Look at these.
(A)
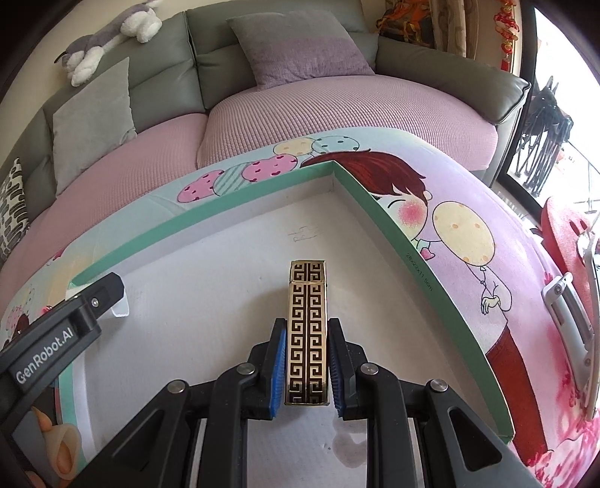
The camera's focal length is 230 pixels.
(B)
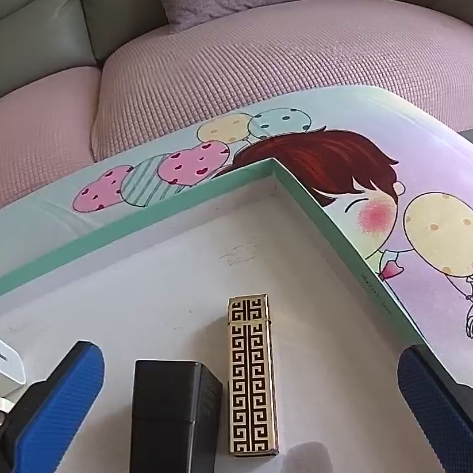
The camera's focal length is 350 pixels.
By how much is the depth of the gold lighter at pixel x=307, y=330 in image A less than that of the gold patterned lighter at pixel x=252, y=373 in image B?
44 mm
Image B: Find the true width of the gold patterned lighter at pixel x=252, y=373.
20 mm
